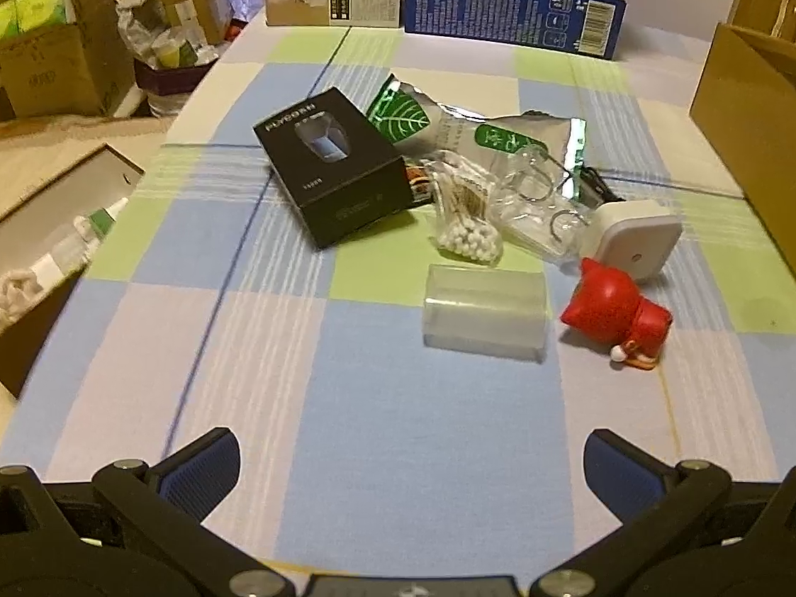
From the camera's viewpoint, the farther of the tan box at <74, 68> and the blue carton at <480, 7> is the tan box.
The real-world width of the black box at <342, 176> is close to 7.9 cm.
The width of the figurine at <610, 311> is 4.3 cm.
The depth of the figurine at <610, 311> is 30.3 cm.
